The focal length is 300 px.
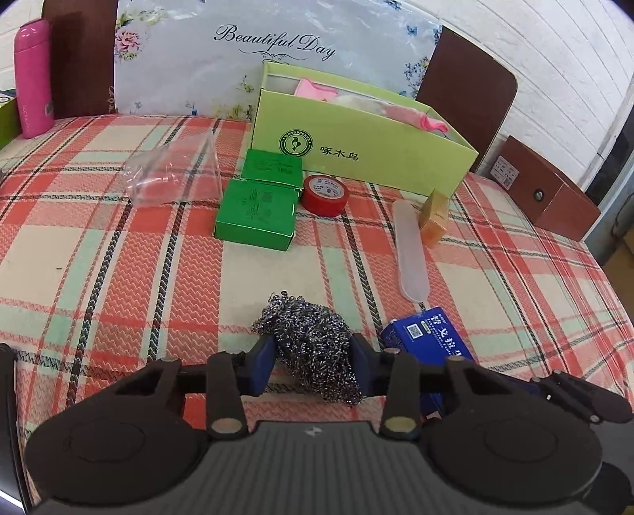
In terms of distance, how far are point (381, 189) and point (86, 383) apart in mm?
348

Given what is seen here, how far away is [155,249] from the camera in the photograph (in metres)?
0.202

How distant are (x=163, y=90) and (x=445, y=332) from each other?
470 mm

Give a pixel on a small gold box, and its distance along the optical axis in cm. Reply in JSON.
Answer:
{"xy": [434, 218], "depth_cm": 28.5}

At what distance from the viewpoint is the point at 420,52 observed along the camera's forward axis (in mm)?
347

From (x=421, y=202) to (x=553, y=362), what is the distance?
261 mm

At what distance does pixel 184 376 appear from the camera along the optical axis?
0.087m

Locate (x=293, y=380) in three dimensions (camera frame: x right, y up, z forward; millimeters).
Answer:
(-11, -67, 166)

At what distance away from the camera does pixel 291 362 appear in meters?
0.144

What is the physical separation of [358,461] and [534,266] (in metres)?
0.454

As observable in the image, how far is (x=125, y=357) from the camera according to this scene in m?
0.144

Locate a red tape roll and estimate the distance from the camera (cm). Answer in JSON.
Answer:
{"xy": [326, 194], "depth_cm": 27.1}

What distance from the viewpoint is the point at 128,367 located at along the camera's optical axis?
14.1cm

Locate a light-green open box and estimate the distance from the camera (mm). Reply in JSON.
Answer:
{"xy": [357, 147], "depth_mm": 304}

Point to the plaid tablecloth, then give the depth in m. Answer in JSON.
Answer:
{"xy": [99, 258], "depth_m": 0.180}

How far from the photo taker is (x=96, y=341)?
0.467 ft

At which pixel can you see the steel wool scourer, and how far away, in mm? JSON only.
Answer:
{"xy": [313, 345], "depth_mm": 142}

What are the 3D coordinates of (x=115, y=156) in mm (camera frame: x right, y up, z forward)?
(-222, 125, 259)

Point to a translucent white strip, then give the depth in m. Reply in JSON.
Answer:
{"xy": [412, 250], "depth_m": 0.271}

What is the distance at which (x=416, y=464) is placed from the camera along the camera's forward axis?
0.158ft

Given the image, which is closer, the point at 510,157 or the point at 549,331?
the point at 549,331

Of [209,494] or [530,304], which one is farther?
[530,304]
